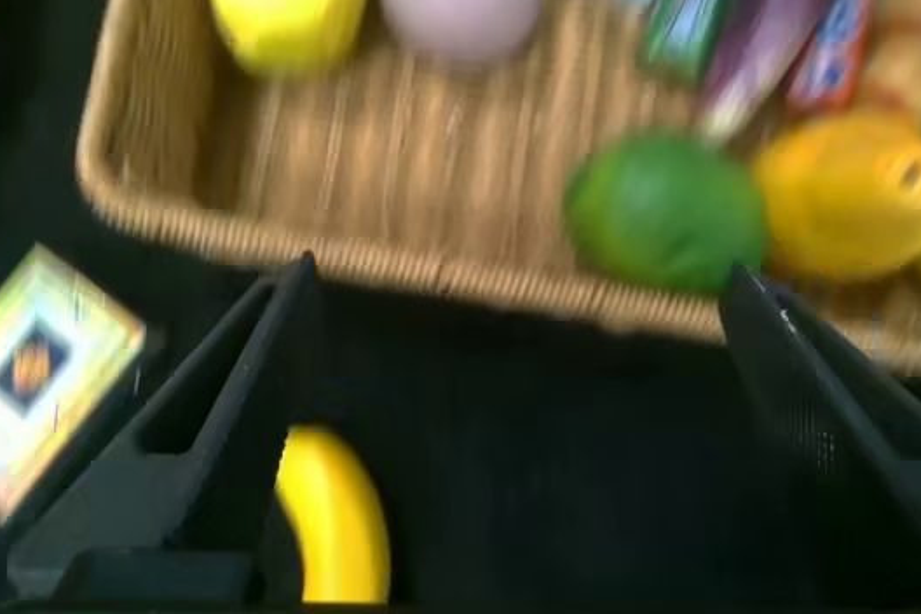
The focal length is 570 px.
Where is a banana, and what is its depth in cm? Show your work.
Position in the image: (325, 485)
Opposite edges: (294, 526), (379, 505)
Size in pixels = sqrt((379 - 294)^2 + (526 - 505)^2) = 88 px
Real size: about 3.6 cm
Distance from the camera = focal length * real size / size in pixels = 570 * 3.6 / 88 = 23.3 cm
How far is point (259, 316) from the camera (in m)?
0.11
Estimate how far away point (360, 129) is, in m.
0.27
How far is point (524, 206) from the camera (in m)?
0.27
